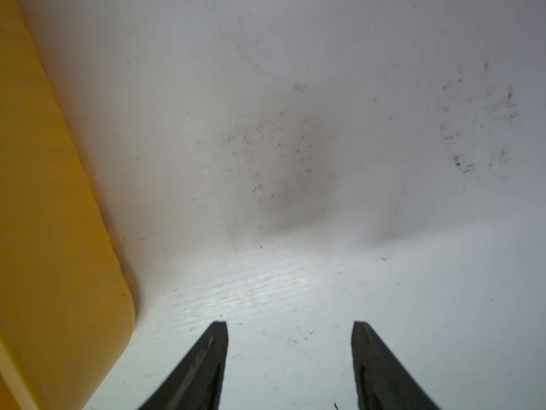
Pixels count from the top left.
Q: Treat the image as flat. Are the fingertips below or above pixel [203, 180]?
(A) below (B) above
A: (A)
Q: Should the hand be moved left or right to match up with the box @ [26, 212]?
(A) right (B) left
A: (B)
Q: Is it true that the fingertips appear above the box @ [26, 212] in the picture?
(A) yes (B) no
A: (B)
